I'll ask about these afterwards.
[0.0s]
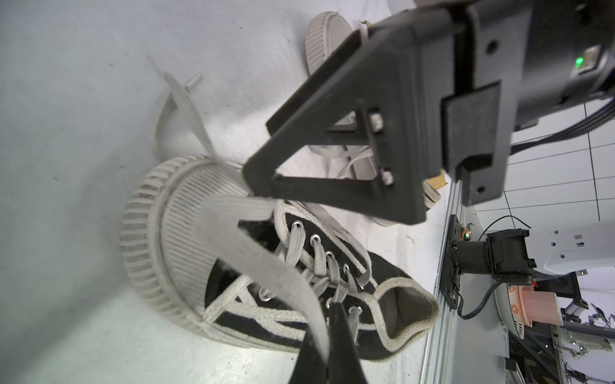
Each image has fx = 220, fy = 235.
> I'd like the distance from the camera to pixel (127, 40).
About 12.7 centimetres.
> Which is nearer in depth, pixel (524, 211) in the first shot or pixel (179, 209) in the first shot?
Pixel (179, 209) in the first shot.
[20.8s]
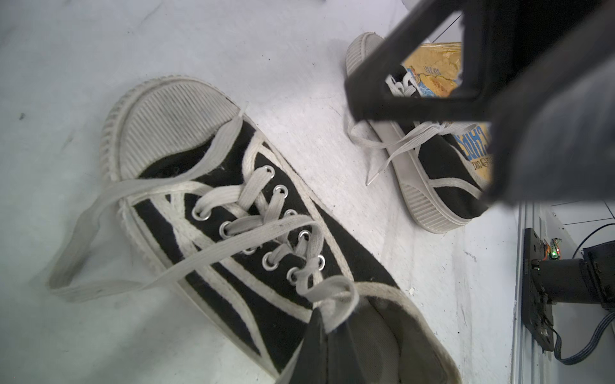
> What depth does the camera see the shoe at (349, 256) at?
About 12.0 centimetres.
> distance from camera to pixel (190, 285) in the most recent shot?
About 10.0 centimetres.
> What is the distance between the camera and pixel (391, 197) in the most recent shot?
About 24.4 centimetres.
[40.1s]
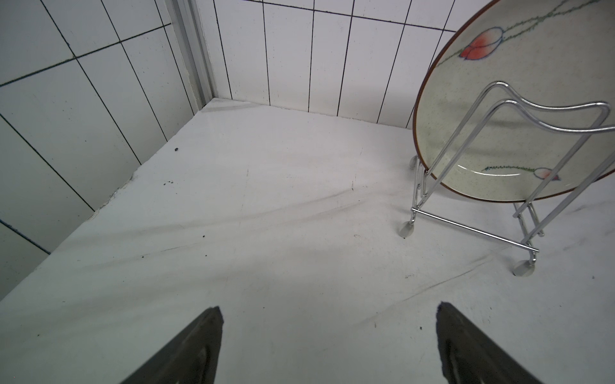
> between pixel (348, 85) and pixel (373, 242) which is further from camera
Pixel (348, 85).
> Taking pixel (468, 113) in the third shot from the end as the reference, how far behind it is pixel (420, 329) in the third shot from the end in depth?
About 8.0 centimetres.
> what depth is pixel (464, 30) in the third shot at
About 16.1 centimetres.
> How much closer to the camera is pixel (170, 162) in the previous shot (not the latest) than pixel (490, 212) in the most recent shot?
13.8 centimetres.
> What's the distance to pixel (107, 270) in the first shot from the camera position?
About 10.8 centimetres.
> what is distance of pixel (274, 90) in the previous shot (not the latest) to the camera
About 20.1 centimetres.
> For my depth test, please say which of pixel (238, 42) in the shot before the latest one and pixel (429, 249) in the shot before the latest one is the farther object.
Pixel (429, 249) in the shot before the latest one.
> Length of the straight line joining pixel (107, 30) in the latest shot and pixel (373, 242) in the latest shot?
About 38.7 centimetres.
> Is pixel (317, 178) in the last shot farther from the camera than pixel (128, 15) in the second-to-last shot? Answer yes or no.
Yes.
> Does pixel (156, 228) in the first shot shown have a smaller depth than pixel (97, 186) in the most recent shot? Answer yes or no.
Yes.
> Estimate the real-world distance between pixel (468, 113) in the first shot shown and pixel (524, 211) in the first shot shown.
About 74.9 centimetres.
